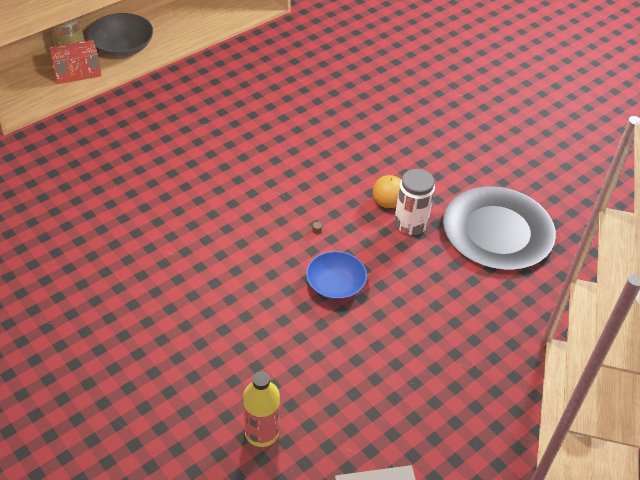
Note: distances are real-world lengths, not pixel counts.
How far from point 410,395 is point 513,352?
9.63 inches

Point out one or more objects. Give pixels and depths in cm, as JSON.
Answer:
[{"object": "bowl", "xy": [336, 274], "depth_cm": 192.6}, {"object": "jar", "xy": [414, 202], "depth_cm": 193.0}]

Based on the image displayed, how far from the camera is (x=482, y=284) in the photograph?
6.330ft

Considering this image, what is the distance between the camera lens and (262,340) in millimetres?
1807

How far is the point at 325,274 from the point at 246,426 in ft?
1.411

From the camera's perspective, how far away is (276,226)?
201.8 centimetres

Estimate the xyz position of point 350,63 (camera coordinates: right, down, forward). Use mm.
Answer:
(84, -486, 2430)

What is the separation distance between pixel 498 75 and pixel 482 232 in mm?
599

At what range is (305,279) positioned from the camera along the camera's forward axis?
191.8 centimetres

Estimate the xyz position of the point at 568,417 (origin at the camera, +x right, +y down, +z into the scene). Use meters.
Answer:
(0.401, 0.286, 1.423)

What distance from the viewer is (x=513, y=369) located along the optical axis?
178.6 centimetres

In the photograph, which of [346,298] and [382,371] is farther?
[346,298]

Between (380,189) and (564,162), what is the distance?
50.8cm

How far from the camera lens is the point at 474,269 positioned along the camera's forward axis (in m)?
1.957

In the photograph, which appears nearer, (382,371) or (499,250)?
(382,371)

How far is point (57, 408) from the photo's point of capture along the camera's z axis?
168.4 centimetres

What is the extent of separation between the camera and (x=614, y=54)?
2.508 m

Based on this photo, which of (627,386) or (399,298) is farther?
(399,298)
